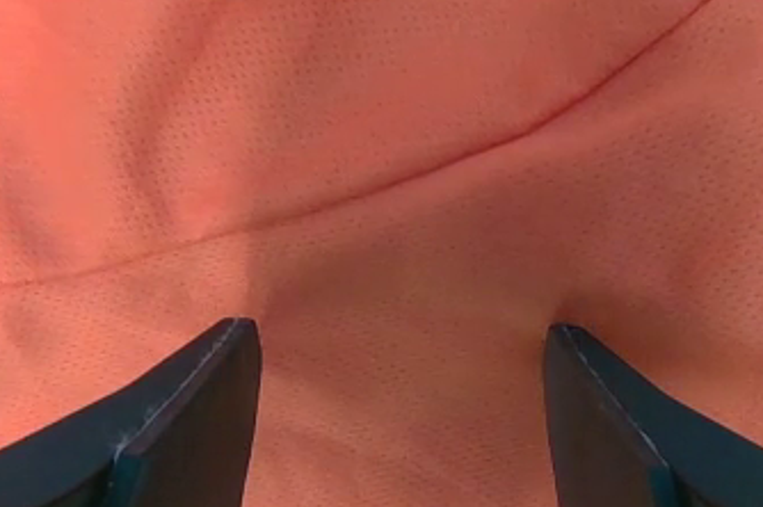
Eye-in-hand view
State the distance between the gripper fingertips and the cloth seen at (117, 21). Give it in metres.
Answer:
0.068
